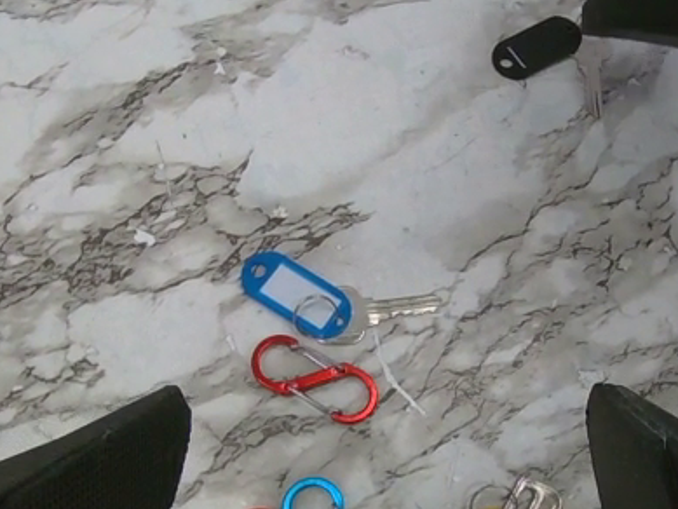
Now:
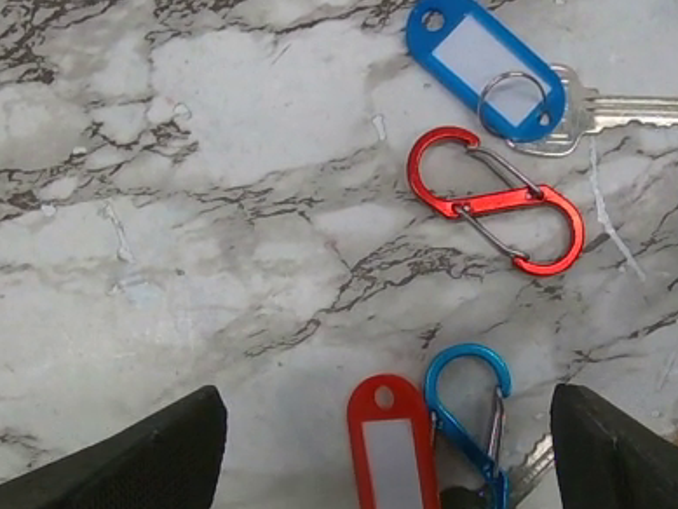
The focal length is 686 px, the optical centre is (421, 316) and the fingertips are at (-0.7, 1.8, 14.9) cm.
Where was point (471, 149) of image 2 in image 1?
[293, 347]
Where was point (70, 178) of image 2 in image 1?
[11, 409]
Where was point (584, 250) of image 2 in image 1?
[380, 401]
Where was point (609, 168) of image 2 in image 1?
[388, 345]
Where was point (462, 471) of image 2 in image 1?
out of view
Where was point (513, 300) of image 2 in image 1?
[337, 443]
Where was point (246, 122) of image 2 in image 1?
[138, 352]
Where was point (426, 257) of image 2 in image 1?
[273, 423]
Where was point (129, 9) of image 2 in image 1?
[51, 290]
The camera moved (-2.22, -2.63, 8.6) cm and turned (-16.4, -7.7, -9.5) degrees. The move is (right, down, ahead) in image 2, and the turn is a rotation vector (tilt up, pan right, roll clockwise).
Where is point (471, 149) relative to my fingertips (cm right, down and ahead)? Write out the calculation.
Match in image 1: (293, 347)
Lens distortion: small
Corrected for the turn = (293, 347) rotated by (16.4, 7.7, 9.5) degrees = (397, 135)
Parallax in x = 397 - 471 = -74 px
Pixels from centre = 397 - 421 = -24 px
Depth = (focal length * move right - pixels from centre * move ahead) / parallax = (686 * (-2.22) - (-24) * 8.6) / (-74) = (-1522.92 - (-206.4)) / (-74) = -1316.52 / (-74) = 17.8 cm
Right of the camera = (x - centre x) * depth / focal length = (471 - 421) * 17.8 / 686 = 1.3 cm
Down from the camera = (y - centre y) * depth / focal length = (149 - 316) * 17.8 / 686 = -4.3 cm
Offset = (right, down, depth) - fingertips = (1.3, -4.3, 17.8) - (-0.7, 1.8, 14.9) = (2.0, -6.1, 2.9) cm
Between the fingers? no
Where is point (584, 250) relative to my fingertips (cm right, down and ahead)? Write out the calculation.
Match in image 1: (380, 401)
Lens distortion: small
Corrected for the turn = (380, 401) rotated by (16.4, 7.7, 9.5) degrees = (475, 204)
Parallax in x = 475 - 584 = -109 px
Pixels from centre = 475 - 421 = 54 px
Depth = (focal length * move right - pixels from centre * move ahead) / parallax = (686 * (-2.22) - 54 * 8.6) / (-109) = (-1522.92 - 464.4) / (-109) = -1987.32 / (-109) = 18.2 cm
Right of the camera = (x - centre x) * depth / focal length = (584 - 421) * 18.2 / 686 = 4.3 cm
Down from the camera = (y - centre y) * depth / focal length = (250 - 316) * 18.2 / 686 = -1.8 cm
Offset = (right, down, depth) - fingertips = (4.3, -1.8, 18.2) - (-0.7, 1.8, 14.9) = (5.0, -3.6, 3.3) cm
Between the fingers? no
